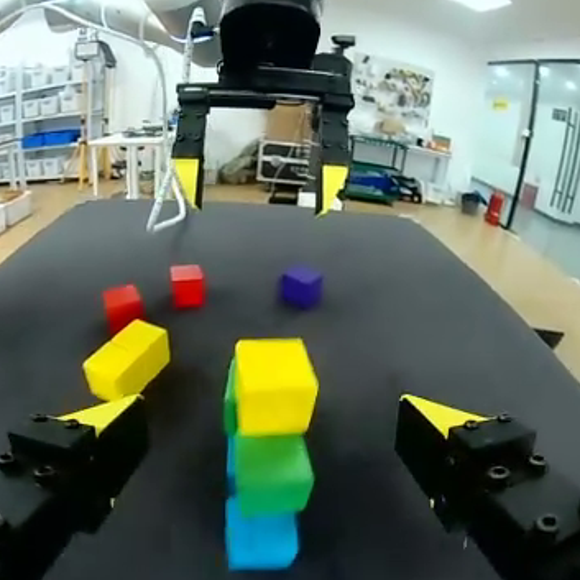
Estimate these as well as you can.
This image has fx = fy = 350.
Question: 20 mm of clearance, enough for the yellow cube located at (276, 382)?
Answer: No.

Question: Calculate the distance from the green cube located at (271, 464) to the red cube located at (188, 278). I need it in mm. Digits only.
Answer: 221

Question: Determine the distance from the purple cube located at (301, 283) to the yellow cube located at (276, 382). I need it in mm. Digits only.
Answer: 213

